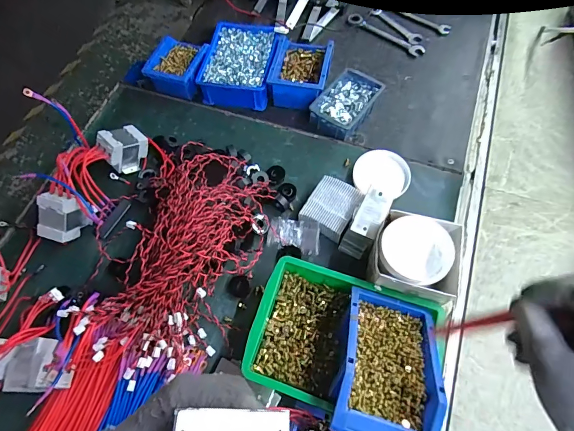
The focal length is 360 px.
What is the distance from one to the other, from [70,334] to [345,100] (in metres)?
0.629

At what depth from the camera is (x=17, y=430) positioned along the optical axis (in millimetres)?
532

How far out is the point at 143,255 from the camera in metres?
0.545

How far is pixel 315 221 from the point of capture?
2.008 feet

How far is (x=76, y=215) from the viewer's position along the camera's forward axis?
62.0 centimetres

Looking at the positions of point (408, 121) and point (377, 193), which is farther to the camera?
point (408, 121)

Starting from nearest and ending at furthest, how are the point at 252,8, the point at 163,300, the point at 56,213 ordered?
the point at 163,300
the point at 56,213
the point at 252,8

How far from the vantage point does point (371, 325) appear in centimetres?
50.1

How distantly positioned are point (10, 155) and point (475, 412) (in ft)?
6.246

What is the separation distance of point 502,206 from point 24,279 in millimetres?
854

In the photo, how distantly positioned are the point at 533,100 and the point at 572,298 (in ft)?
2.259

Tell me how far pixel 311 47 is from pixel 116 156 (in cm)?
48.2

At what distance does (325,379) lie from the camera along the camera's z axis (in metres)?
0.509

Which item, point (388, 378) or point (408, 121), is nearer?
point (388, 378)

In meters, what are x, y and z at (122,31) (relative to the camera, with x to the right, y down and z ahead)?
(-0.894, -0.994, 1.896)

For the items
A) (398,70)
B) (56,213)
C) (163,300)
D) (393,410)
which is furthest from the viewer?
(398,70)

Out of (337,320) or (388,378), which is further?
(337,320)

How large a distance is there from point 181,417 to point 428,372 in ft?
1.085

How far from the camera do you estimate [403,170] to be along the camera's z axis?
2.195ft

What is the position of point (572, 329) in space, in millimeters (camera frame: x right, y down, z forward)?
(192, 77, 261)

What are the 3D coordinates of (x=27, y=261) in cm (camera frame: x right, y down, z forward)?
(-45.9, 8.1, 60.7)

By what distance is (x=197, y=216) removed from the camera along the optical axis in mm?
539

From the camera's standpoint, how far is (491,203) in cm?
68.7
